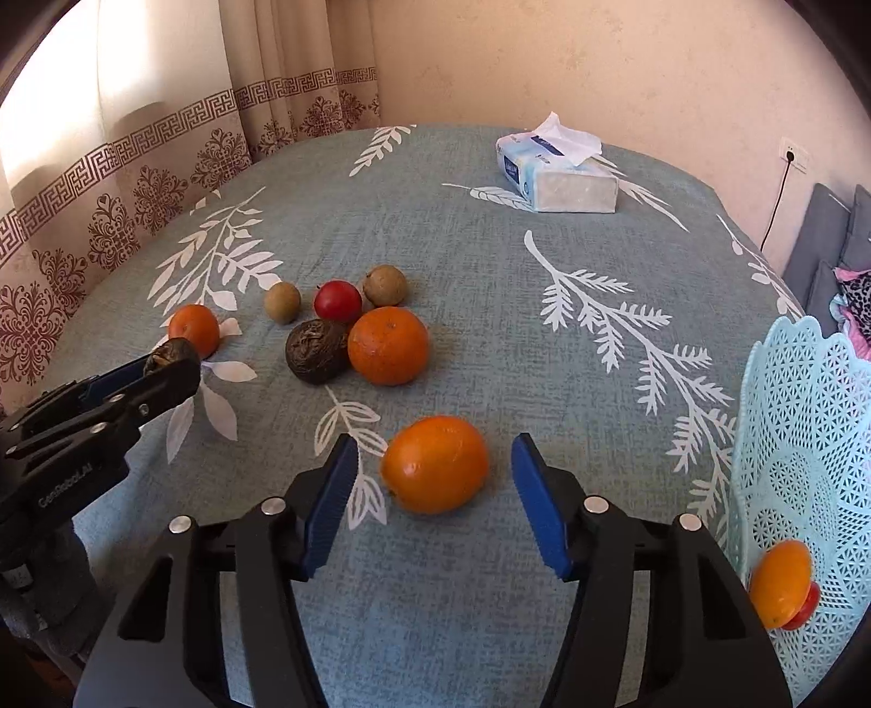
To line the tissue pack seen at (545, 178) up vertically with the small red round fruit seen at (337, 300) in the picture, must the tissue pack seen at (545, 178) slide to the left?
Yes.
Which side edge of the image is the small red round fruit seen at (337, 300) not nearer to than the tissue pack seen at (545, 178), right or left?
Right.
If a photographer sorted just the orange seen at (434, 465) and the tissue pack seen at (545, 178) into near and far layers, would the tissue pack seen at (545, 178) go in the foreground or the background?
The background.
